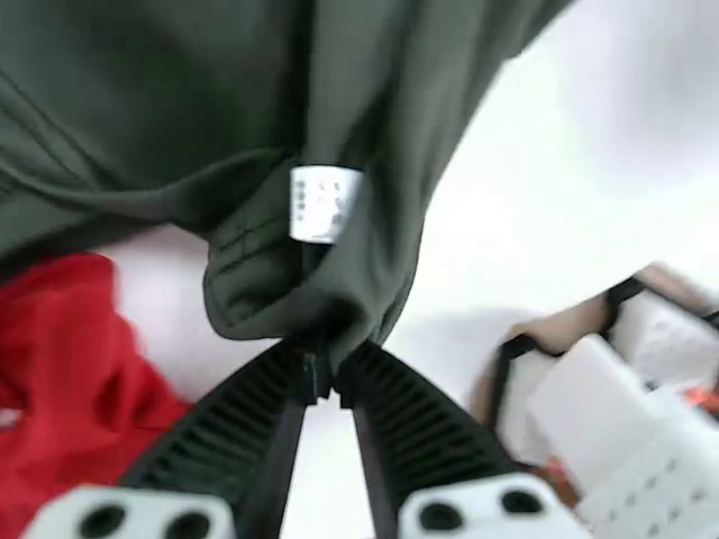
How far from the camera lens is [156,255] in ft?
0.586

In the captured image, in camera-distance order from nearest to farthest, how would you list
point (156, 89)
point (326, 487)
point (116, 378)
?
point (156, 89) < point (116, 378) < point (326, 487)

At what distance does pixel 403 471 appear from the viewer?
0.283 ft

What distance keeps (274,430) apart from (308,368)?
0.026 metres

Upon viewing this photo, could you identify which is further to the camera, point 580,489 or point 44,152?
point 580,489

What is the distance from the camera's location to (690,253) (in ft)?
0.742

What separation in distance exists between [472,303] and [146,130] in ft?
0.468

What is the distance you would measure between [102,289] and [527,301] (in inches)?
6.56

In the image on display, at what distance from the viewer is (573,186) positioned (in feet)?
0.647

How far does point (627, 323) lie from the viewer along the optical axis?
0.754 feet

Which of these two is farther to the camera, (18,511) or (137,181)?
(18,511)

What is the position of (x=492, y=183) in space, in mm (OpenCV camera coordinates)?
(50, -32, 190)

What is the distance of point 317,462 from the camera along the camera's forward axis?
0.251 meters

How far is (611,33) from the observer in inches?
6.63

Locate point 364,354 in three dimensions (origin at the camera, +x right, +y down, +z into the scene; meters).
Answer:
(0.001, 0.021, 0.127)

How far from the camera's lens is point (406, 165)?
132mm

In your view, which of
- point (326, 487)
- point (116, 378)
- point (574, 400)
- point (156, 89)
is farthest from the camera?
point (326, 487)

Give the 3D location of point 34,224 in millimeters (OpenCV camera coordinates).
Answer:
(-95, -13, 148)

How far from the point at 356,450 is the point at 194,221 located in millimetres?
150

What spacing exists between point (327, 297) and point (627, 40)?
0.446ft

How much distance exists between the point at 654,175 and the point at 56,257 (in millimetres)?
219

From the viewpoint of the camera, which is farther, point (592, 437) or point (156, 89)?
point (592, 437)

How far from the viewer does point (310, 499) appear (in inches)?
10.42
